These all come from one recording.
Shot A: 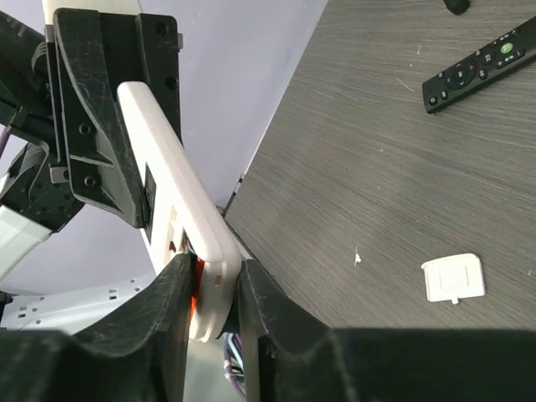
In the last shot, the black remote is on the right.
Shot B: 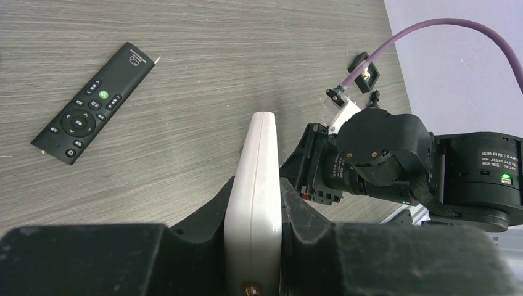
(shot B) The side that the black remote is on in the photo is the left.
